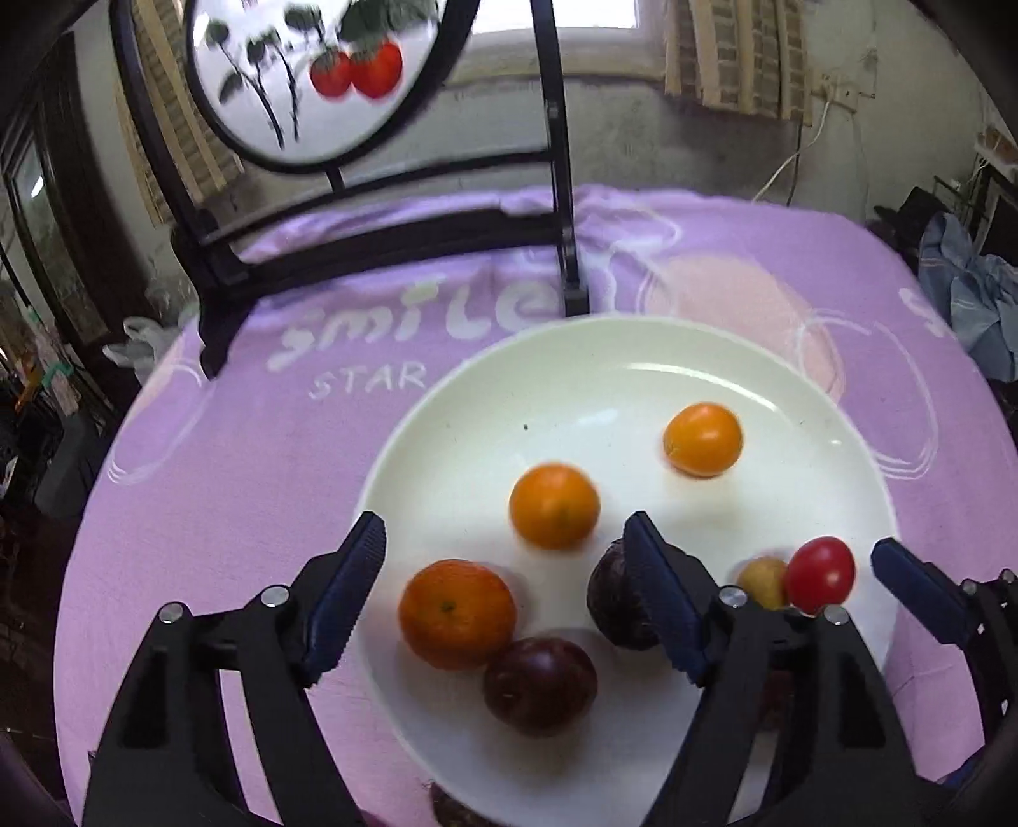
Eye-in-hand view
Direction check: does moving the oranges to the plate at (x=828, y=408) mean going left or right in the image?
A) right
B) left
A
Does one of the oranges measure narrower than 2 centimeters?
A) No
B) Yes
A
